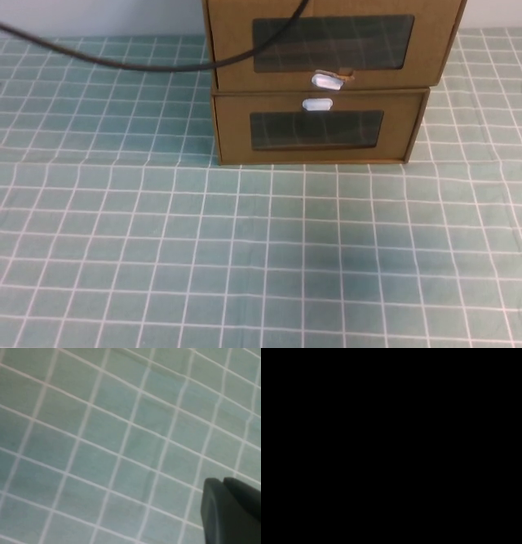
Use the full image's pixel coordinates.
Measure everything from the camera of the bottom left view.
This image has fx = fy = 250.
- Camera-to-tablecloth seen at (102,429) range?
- Estimated at 27.7 cm.
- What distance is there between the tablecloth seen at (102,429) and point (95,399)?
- ~3.5 cm
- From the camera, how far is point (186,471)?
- Roughly 29.7 cm from the viewpoint.
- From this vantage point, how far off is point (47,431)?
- About 26.4 cm from the camera.
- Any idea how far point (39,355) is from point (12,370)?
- 3.2 cm or so.
